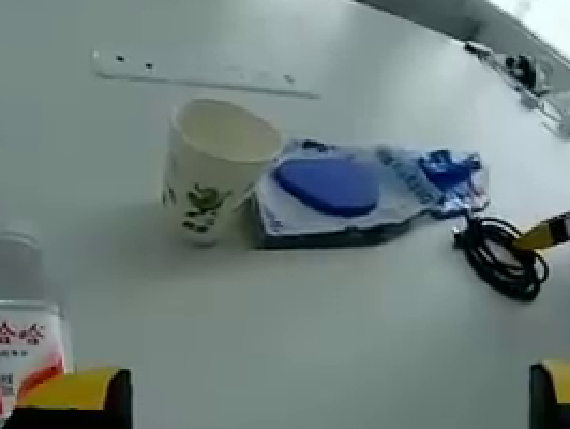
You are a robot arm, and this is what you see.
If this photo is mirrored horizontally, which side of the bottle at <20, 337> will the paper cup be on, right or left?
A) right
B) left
B)
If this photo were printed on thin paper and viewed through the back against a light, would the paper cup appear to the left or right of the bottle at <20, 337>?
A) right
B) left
B)
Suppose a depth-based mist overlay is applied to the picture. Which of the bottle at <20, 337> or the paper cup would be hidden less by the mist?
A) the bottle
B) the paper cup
A)
